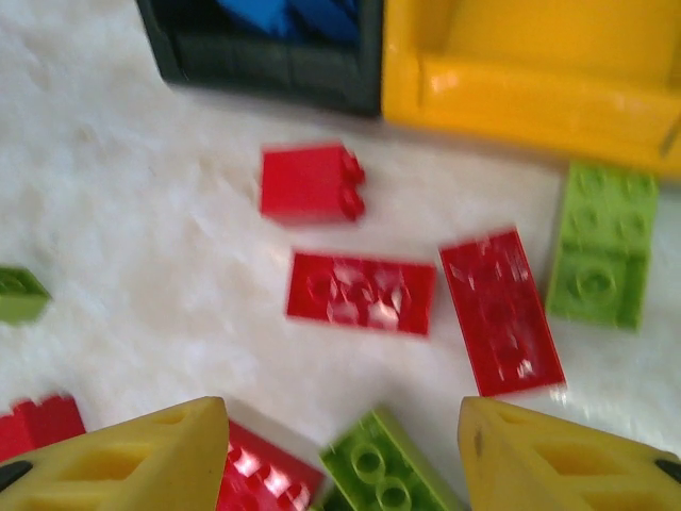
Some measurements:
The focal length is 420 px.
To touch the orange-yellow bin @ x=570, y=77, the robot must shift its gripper 3 in to the right, 3 in up and 4 in forward.
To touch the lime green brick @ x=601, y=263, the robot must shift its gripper 4 in to the right, 0 in up and 3 in forward.
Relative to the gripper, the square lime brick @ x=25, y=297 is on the left.
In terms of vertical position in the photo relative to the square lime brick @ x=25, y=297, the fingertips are further down.
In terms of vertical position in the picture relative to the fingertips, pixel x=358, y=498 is further down.
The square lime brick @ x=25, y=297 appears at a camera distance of 9 in.
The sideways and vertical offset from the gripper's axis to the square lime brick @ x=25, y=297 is 7 in to the left and 2 in down.
